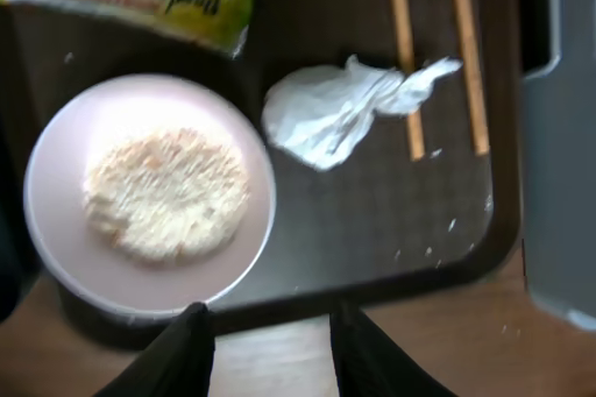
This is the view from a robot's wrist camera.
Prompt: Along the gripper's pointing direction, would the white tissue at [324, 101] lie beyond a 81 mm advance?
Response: yes

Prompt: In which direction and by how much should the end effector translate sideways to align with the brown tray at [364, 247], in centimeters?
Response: 6 cm right

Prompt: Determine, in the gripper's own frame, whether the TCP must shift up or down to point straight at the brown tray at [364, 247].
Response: down

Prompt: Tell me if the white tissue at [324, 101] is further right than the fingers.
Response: yes

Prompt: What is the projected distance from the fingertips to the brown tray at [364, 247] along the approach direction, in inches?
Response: 5 in

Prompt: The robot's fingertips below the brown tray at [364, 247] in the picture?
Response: yes

